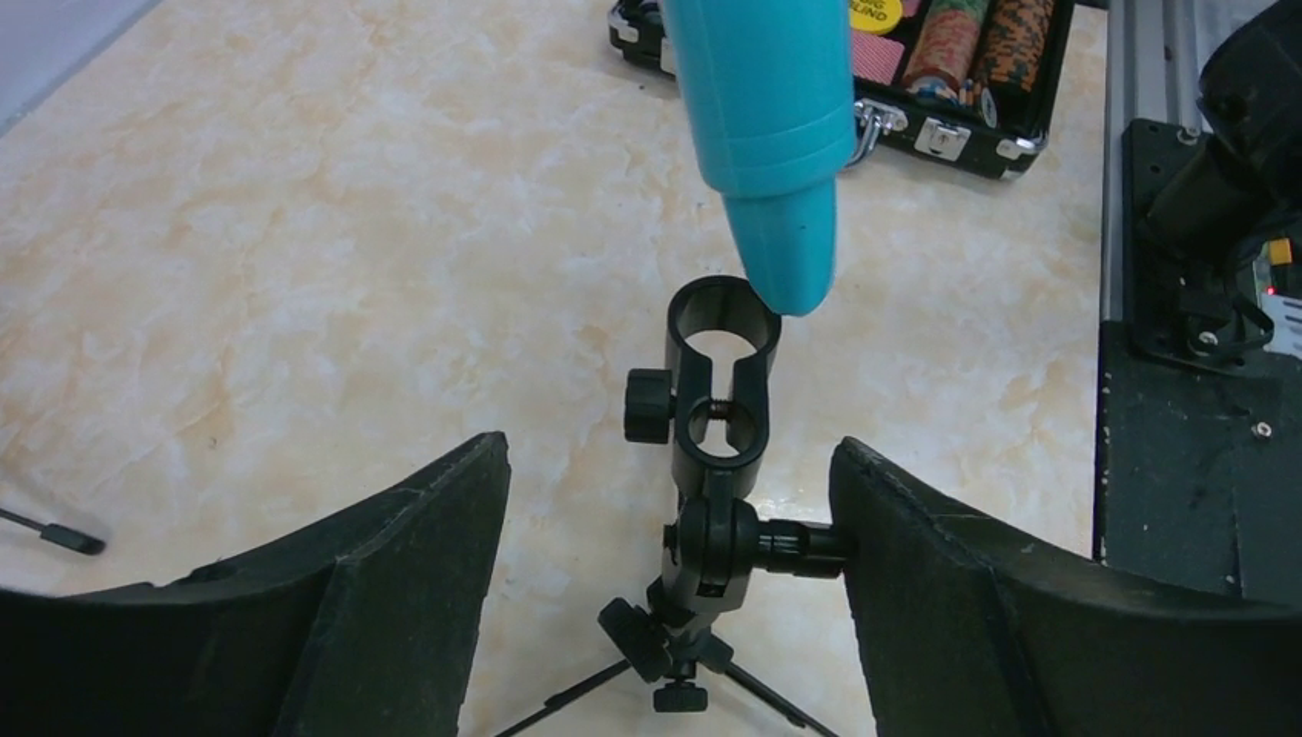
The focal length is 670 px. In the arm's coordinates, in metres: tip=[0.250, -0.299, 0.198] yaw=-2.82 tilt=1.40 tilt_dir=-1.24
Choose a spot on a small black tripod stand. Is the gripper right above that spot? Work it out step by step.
Small black tripod stand: pixel (720, 544)
Spot straight below the gripper: (661, 454)
Error right in the image: about 0.012 m
Error up in the image: about -0.021 m
Image right, in the arm's axes = (cos(yaw), sin(yaw)) = (cos(-2.82), sin(-2.82)) = (-0.949, -0.316)
Image up, in the arm's axes = (-sin(yaw), cos(yaw)) = (0.316, -0.949)
Move = error right * image right + error up * image up = 0.012 * (-0.949, -0.316) + (-0.021) * (0.316, -0.949) = (-0.018, 0.016) m
New position = tip + move = (0.250, -0.299) + (-0.018, 0.016) = (0.232, -0.283) m
Distance to move = sqrt((-0.018)^2 + 0.016^2) = 0.024 m
Lined up (within 0.02 m)? 0.024 >= 0.02, so no
